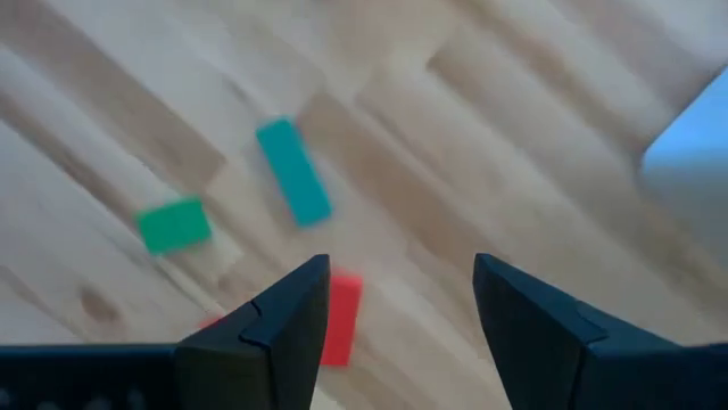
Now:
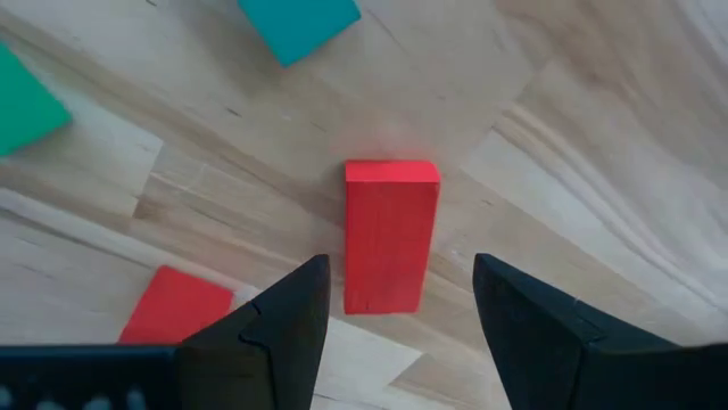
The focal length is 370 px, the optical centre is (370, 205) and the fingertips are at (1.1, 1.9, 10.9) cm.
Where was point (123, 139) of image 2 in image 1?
[228, 248]
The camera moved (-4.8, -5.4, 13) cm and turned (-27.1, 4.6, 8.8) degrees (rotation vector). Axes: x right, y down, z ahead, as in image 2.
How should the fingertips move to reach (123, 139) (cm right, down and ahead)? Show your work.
Same point in image 1: (228, 248)
Lens distortion: small
With the camera's turn undone = (228, 248) rotated by (27.1, -4.6, -8.8) degrees = (180, 92)
Shift in x = 180 - 123 = 57 px
Pixels from centre = 180 - 370 = -190 px
Depth = (focal length * move right - pixels from centre * move ahead) / shift = (370 * (-4.8) - (-190) * 13) / 57 = (-1776 - (-2470)) / 57 = 694 / 57 = 12.2 cm
Right of the camera = (x - centre x) * depth / focal length = (123 - 370) * 12.2 / 370 = -8.1 cm
Down from the camera = (y - centre y) * depth / focal length = (139 - 205) * 12.2 / 370 = -2.2 cm
From the fingertips = (right, down, depth) - fingertips = (-8.1, -2.2, 12.2) - (1.1, 1.9, 10.9) = (-9.2, -4.1, 1.3) cm
Between the fingers? no
